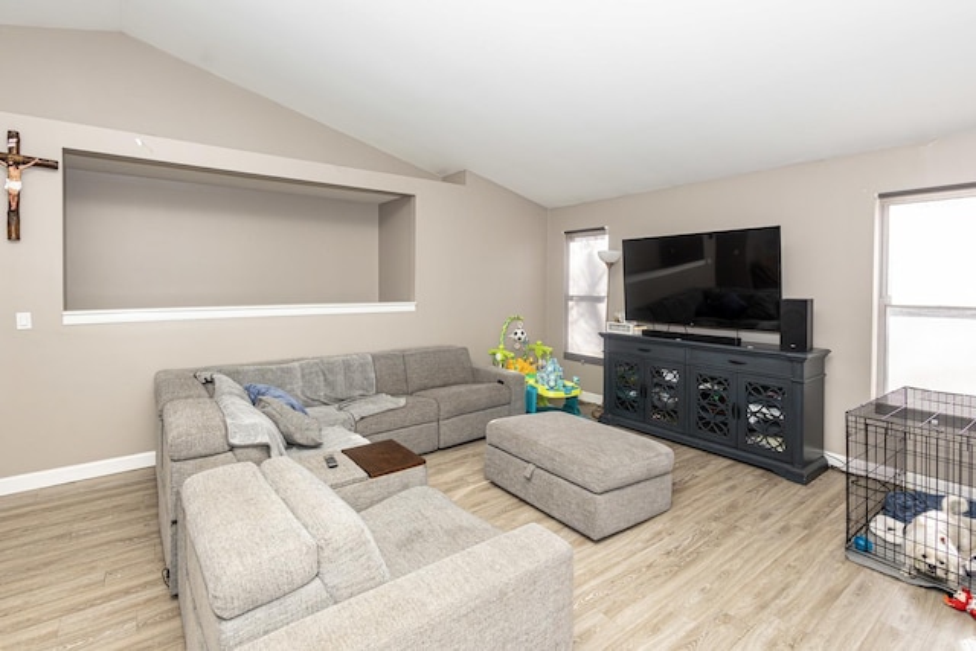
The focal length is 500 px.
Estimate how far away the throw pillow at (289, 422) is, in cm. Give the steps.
Edge pixels: (255, 405), (322, 441)
Real size ≈ 43.1 cm
Size in the image = √((322 - 255)² + (441 - 405)²) = 76 px
Depth = focal length · real size / size in the image = 500 · 43.1 / 76 = 283.6 cm
